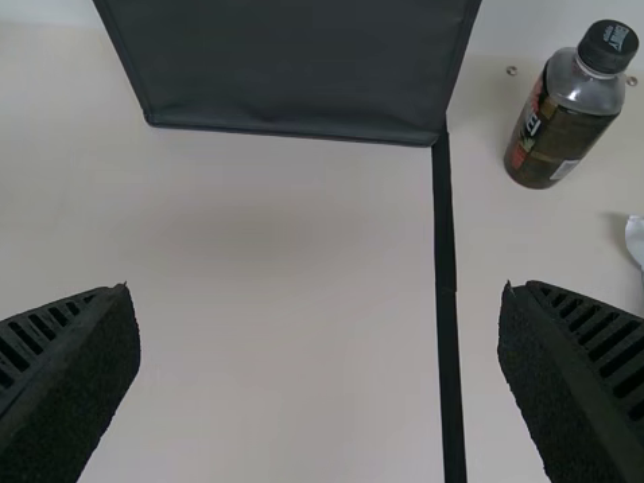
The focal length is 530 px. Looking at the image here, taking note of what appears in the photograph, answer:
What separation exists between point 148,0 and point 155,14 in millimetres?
12

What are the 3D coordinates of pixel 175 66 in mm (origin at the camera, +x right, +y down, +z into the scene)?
(-127, -152, 476)

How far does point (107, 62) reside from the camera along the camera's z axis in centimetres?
58.1

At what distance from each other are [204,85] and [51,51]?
212 mm

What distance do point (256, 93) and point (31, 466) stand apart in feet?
1.49

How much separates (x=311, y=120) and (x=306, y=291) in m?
0.17

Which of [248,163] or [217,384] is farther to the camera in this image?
[248,163]

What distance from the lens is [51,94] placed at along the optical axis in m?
0.56

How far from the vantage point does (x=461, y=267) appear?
47.7 cm

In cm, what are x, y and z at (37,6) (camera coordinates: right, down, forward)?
(-30.1, -25.0, 58.9)

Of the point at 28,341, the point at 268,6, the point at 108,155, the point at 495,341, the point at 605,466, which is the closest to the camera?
the point at 605,466

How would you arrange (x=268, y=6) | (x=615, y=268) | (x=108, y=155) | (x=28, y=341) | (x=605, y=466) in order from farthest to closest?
(x=108, y=155)
(x=615, y=268)
(x=268, y=6)
(x=28, y=341)
(x=605, y=466)

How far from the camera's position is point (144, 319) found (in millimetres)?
451

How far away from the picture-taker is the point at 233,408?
417mm

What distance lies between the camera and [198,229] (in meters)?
0.49

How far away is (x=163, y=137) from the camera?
0.54 m

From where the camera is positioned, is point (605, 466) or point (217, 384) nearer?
point (605, 466)

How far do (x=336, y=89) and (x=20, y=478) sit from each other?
44.8 centimetres

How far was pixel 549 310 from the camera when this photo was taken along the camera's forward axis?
0.10 m

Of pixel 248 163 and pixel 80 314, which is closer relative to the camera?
pixel 80 314

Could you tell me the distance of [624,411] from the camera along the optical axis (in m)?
0.07

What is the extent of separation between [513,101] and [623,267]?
21.2 centimetres

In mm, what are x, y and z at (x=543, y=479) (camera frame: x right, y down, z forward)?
(173, 187, 394)
